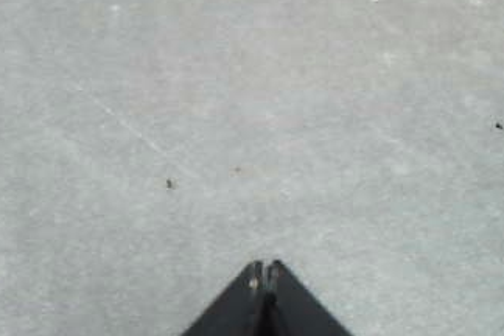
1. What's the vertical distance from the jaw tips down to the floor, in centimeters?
9.3 cm
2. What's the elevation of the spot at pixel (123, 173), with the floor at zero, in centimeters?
0.0 cm
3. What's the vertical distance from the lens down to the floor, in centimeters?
20.2 cm
